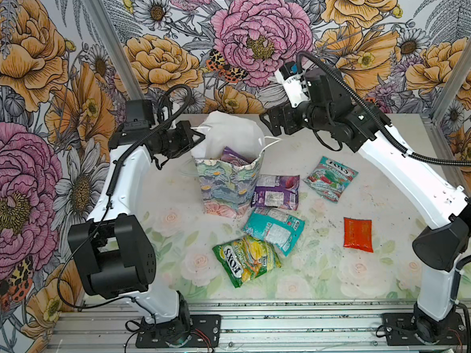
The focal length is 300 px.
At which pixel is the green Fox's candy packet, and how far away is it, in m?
(249, 254), 0.845 m
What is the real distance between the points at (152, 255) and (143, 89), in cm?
84.2
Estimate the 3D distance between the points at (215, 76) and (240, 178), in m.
0.496
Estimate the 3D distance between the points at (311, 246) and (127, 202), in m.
0.572
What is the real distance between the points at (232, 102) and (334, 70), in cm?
74.7
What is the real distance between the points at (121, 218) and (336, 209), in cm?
66.9
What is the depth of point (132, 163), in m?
0.556
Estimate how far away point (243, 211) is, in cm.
94.4
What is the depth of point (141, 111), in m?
0.666
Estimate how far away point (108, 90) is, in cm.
100.7
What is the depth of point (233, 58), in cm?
107.1
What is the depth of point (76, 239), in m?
0.433
